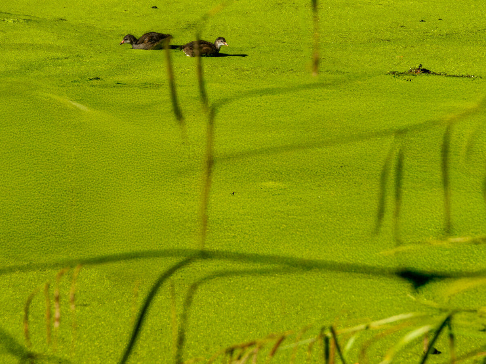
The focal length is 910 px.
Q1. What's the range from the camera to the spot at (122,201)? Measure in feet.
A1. It's 11.2 ft away.

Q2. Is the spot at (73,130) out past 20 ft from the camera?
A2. No

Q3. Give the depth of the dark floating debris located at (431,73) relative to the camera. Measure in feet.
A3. I'd estimate 13.7 ft.

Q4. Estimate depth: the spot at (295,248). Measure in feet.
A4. I'd estimate 10.4 ft.

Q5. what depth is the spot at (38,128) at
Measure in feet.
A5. I'd say 12.5 ft.

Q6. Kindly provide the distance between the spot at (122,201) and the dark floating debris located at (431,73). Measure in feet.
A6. 5.4 ft or so.

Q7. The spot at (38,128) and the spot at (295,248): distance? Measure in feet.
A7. Just about 4.2 ft.

